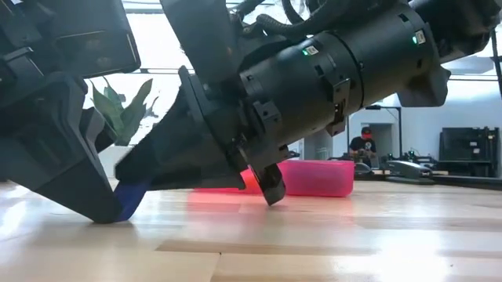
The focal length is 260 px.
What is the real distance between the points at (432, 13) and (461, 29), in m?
0.02
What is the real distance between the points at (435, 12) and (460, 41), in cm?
2.6
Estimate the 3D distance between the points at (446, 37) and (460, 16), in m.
0.01
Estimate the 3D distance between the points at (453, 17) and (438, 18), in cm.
1.2
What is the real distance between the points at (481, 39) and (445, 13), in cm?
3.7
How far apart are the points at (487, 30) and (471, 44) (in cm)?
1.7
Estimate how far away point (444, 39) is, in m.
0.17
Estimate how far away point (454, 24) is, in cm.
17.1
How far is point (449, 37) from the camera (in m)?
0.17
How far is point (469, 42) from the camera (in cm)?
17.8
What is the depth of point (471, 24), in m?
0.17
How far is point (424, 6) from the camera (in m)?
0.17
